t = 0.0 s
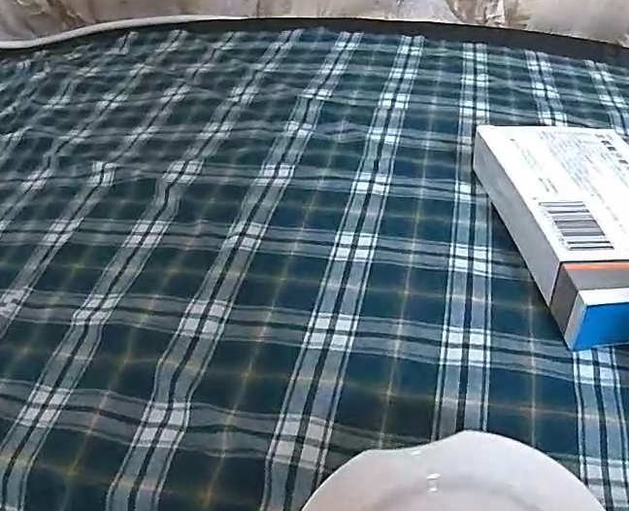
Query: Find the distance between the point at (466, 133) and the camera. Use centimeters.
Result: 26.1
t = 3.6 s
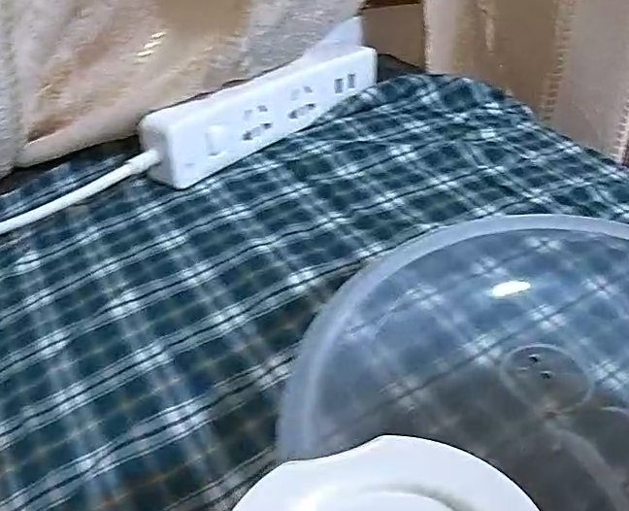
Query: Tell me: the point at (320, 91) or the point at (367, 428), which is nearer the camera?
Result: point at (367, 428)
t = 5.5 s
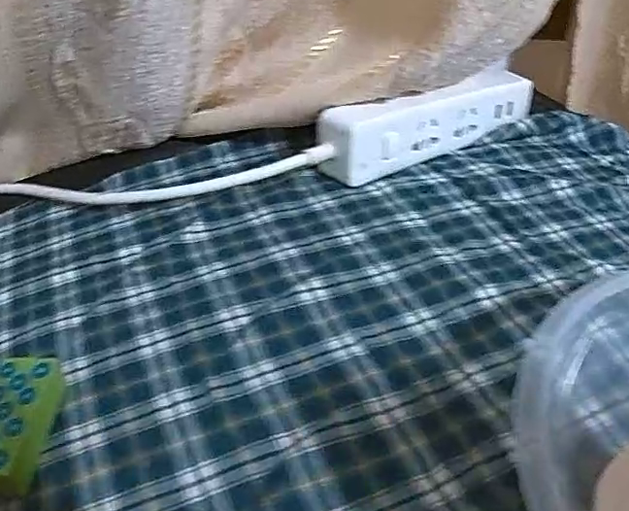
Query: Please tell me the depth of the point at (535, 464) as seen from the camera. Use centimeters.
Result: 16.3
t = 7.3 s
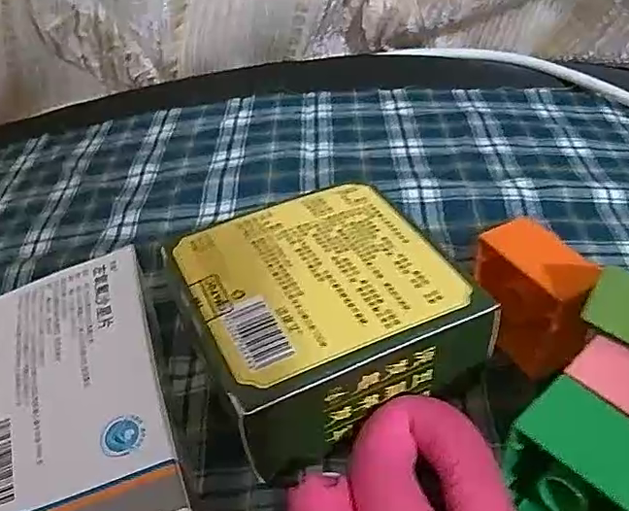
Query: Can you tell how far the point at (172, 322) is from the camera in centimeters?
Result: 18.5
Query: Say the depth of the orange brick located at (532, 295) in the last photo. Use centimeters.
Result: 14.5
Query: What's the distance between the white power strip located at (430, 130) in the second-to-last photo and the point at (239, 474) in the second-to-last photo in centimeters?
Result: 27.0
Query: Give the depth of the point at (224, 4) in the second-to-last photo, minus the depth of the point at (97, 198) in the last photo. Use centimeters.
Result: 10.1
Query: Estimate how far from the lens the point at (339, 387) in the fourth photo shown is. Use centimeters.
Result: 12.7
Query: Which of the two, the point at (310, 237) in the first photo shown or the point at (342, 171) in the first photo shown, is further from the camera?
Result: point at (342, 171) in the first photo shown
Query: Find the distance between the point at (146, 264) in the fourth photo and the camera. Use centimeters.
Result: 20.9
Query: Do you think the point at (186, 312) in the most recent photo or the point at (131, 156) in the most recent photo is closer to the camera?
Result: point at (186, 312) in the most recent photo
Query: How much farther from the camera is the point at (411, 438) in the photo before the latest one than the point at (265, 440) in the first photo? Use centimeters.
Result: 7.0
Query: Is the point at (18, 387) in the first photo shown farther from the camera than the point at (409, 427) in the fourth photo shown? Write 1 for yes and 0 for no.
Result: 1
